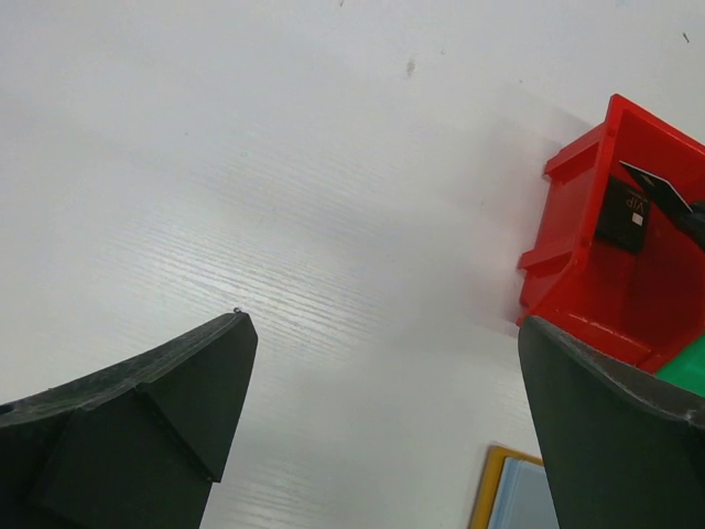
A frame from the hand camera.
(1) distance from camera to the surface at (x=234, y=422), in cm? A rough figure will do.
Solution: Its depth is about 14 cm.
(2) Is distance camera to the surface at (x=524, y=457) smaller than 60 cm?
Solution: yes
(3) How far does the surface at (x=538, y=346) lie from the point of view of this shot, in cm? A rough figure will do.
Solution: It's roughly 12 cm from the lens.
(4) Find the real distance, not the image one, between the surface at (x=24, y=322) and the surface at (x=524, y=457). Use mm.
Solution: Looks like 341 mm.
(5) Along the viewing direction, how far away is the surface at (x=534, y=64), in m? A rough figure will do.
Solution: Roughly 0.42 m from the viewpoint.
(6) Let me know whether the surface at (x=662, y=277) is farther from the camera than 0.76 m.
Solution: no
